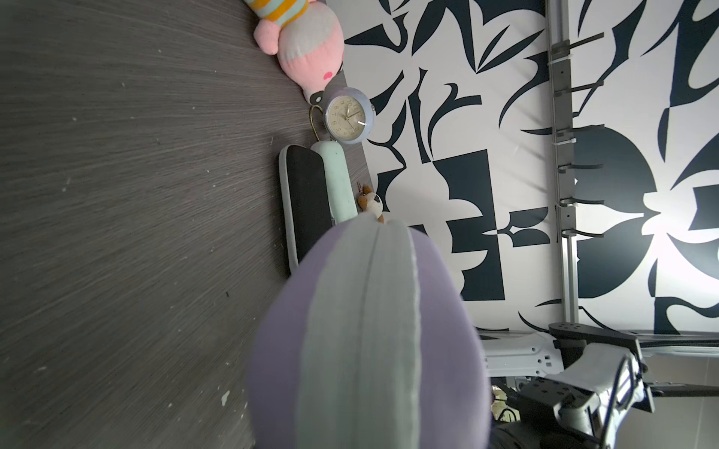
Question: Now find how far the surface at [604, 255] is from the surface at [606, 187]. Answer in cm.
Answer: 16.4 cm.

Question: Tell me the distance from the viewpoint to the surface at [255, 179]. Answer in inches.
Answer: 12.0 in.

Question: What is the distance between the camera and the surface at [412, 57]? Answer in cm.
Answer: 60.8 cm.

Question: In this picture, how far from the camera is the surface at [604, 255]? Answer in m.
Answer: 0.612 m.

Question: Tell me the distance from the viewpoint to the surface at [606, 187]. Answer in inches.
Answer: 22.3 in.

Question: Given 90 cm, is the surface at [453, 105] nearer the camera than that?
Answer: Yes.

